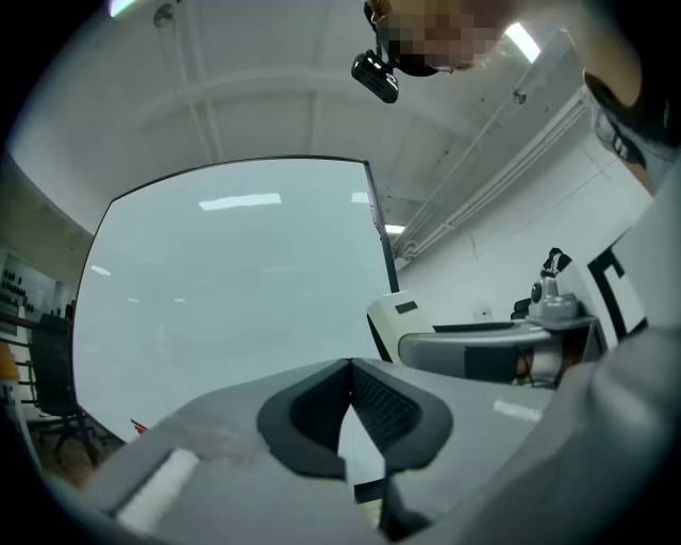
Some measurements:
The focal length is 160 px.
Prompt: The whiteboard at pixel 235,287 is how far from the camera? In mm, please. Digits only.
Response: 301

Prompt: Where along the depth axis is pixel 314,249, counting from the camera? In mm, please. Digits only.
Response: 358

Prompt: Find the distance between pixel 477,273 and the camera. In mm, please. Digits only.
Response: 2333

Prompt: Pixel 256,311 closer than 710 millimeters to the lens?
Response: Yes

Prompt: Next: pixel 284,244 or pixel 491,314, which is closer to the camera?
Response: pixel 284,244

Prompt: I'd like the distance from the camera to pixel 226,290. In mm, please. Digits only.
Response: 295

